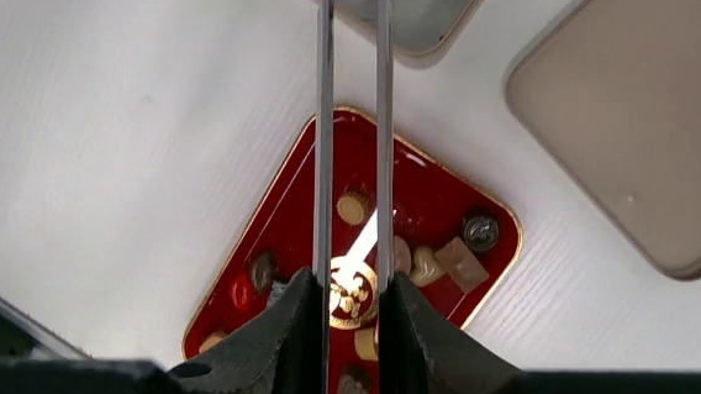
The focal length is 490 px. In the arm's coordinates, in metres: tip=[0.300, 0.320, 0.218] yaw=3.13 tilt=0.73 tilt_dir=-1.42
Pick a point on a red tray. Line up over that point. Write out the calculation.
Red tray: at (432, 199)
Spot straight below the gripper: (397, 203)
Error right in the picture ≈ 0.024 m
Error up in the picture ≈ 0.003 m
Picture right, in the arm's axes = (cos(yaw), sin(yaw)) = (cos(3.13), sin(3.13)) = (-1.000, 0.012)
Picture up, in the arm's axes = (-sin(yaw), cos(yaw)) = (-0.012, -1.000)
Move = error right × picture right + error up × picture up = 0.024 × (-1.000, 0.012) + 0.003 × (-0.012, -1.000) = (-0.024, -0.003) m
Goal = tip + move = (0.300, 0.320) + (-0.024, -0.003) = (0.276, 0.317) m
Length of the move = √((-0.024)² + (-0.003)²) = 0.024 m
Lined up before moving (within 0.02 m)? 0.024 ≥ 0.02, so no
